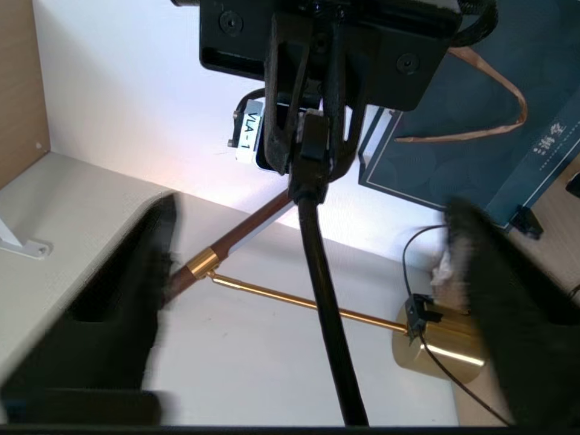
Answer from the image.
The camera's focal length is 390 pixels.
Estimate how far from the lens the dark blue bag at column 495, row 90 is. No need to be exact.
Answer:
approximately 51 cm
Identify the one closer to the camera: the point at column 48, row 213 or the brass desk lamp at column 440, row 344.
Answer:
the brass desk lamp at column 440, row 344
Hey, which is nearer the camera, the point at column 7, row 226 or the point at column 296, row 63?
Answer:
the point at column 296, row 63
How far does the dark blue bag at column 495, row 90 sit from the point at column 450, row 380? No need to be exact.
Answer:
approximately 44 cm
